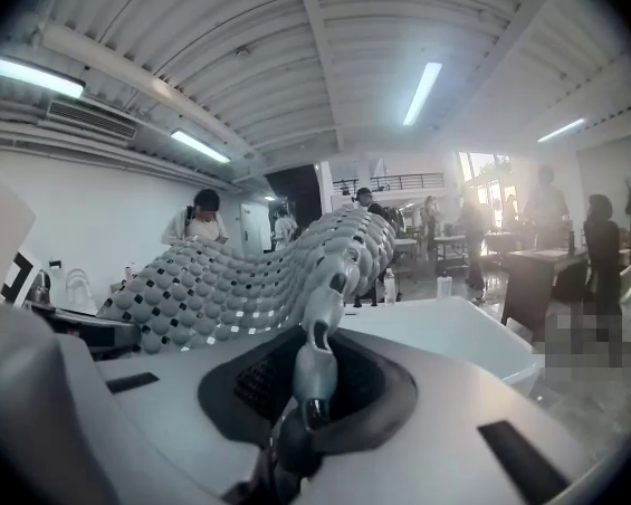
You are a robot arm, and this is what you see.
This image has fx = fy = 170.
does point (173, 198) sit closer to the lens than point (192, 106) does
no
Let me check the distance from point (321, 170) to point (389, 303). [metres] Tell me briefly.
Between point (321, 170) and point (389, 303), the distance is 3.45 m.
Estimate depth: point (297, 186). [metres] Tell me briefly.
The photo places point (297, 186) at a depth of 4.00 m.
